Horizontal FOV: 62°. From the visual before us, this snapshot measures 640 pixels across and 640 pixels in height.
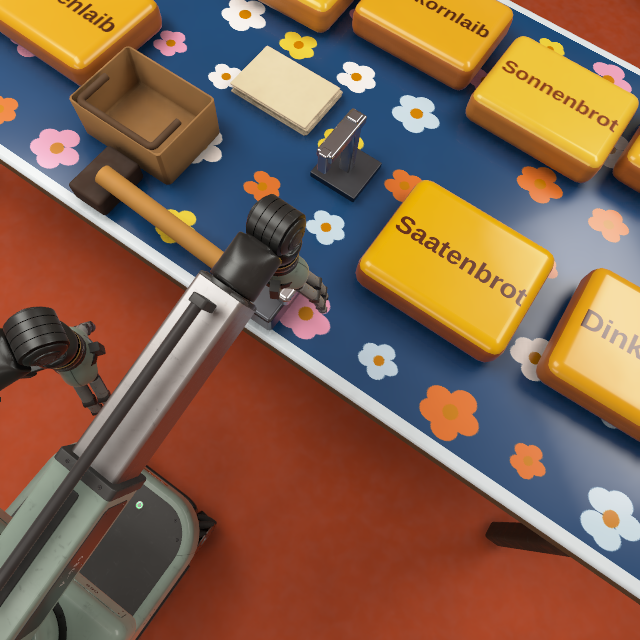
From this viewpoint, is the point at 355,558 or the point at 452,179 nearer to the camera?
the point at 452,179

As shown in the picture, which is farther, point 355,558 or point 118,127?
point 355,558

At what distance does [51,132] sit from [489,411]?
1.15m

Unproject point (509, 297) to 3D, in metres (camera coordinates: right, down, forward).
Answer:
(0.375, -0.045, 1.059)

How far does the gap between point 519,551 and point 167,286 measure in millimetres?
1505

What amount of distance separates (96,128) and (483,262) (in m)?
0.88

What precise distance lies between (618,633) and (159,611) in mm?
1413

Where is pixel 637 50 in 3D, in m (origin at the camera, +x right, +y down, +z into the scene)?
(1.485, -1.260, 2.501)

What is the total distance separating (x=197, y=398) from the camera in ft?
6.01

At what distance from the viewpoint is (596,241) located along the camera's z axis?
121.6 centimetres

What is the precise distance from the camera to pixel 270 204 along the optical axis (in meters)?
0.65

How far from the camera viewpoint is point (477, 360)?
43.43 inches

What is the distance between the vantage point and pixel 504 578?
66.68 inches

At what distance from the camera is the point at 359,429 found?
182.8cm

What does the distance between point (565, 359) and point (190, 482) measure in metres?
1.23

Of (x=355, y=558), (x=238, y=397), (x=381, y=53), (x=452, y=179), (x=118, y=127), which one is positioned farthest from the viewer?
(x=238, y=397)

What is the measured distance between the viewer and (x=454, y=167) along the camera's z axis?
1.26 m

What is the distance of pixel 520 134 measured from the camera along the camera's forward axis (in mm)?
1235

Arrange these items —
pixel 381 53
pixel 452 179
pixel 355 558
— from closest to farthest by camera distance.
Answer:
pixel 452 179
pixel 381 53
pixel 355 558

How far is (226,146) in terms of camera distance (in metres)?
1.25

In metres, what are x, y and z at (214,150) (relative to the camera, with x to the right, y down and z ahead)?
(-0.245, -0.394, 1.242)

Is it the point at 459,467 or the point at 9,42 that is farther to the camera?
the point at 9,42

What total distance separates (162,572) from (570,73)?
1614mm
